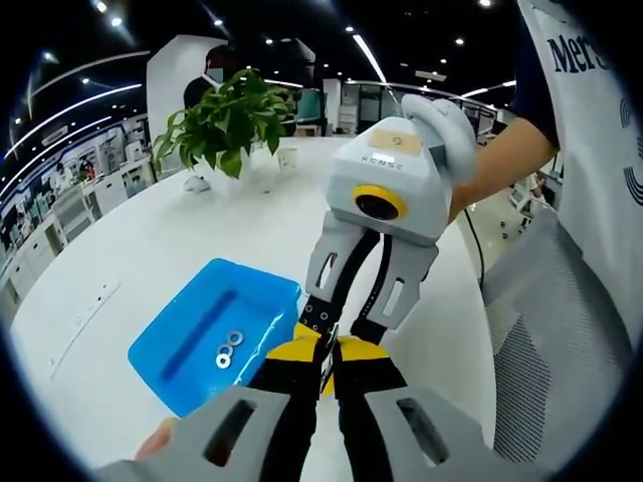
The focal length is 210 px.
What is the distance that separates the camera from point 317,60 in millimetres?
1375

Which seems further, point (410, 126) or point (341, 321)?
point (341, 321)

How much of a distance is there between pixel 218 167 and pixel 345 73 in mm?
6206

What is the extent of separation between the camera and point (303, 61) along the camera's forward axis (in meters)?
1.275

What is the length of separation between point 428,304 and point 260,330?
0.209 metres

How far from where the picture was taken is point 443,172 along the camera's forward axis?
0.101 m

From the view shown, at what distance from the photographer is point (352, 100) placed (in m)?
5.281

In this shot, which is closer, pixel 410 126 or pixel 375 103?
pixel 410 126

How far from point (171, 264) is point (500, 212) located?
11.715 feet

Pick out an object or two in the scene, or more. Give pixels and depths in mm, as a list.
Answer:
- table (202, 231): 390 mm
- potted plant (226, 121): 355 mm

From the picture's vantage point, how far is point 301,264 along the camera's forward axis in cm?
31.3

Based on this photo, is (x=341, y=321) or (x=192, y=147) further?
(x=192, y=147)

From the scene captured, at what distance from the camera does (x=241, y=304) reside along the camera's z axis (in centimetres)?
24.2

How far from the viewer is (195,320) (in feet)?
0.665

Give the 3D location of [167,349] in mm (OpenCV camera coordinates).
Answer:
(-171, 117, 159)

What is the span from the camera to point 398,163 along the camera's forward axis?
0.282 feet

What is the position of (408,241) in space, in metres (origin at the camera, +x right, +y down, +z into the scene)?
(0.056, 0.000, 0.135)

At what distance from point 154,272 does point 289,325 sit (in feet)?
0.909
